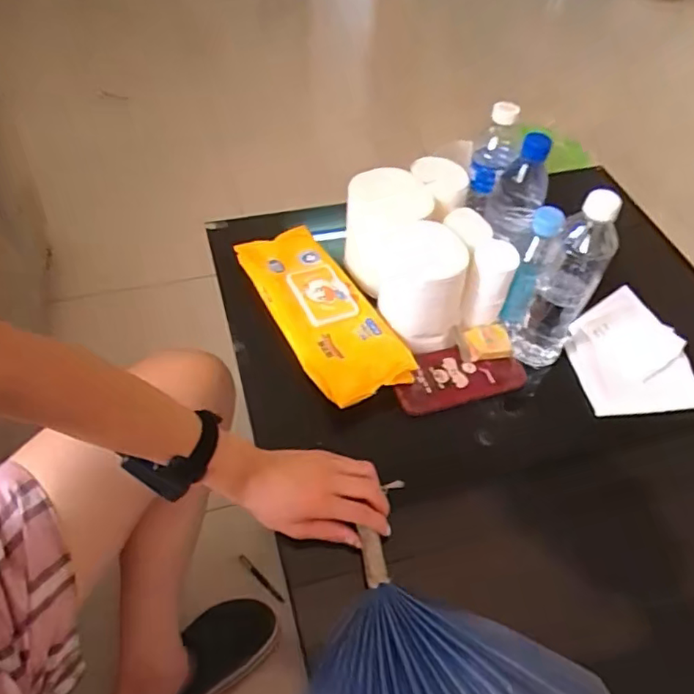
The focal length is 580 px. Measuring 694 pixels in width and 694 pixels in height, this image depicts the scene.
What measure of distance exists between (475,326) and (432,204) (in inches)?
6.41

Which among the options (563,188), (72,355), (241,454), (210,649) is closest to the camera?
(72,355)

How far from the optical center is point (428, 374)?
2.325 feet

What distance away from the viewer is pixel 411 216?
716 millimetres

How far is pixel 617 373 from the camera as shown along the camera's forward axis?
721 millimetres

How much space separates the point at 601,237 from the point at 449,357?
224 millimetres

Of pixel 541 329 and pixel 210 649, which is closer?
pixel 541 329

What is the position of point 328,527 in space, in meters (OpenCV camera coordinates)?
(-0.018, 0.178, 0.563)

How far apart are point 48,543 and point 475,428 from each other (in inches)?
23.72

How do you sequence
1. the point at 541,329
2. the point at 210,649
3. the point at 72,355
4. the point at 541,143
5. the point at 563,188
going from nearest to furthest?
1. the point at 72,355
2. the point at 541,143
3. the point at 541,329
4. the point at 210,649
5. the point at 563,188

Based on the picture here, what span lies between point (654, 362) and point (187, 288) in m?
0.969

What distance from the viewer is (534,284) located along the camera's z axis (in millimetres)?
702

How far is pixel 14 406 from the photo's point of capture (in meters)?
0.433

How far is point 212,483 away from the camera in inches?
21.46

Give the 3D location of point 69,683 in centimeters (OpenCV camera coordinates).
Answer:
(-29.2, 35.4, 60.0)

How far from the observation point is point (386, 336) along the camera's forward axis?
69.7 cm

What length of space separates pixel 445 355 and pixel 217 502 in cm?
53.3

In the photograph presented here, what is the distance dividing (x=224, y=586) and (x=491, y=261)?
0.660m

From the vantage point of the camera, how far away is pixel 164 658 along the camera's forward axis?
0.735m

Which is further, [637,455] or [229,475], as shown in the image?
[637,455]

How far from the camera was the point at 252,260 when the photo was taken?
0.777 metres

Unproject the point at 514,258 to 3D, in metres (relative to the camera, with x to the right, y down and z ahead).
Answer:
(0.193, -0.101, 0.662)

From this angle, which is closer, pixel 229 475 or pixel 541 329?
pixel 229 475
